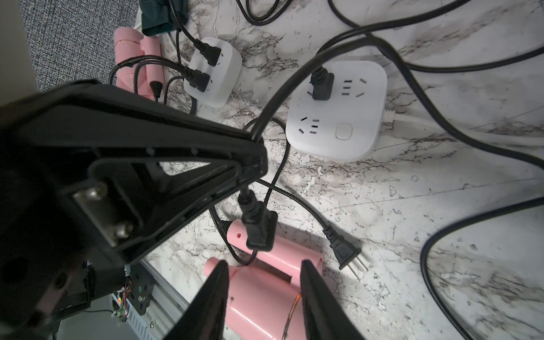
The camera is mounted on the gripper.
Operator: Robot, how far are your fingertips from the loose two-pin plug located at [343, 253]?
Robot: 0.139 m
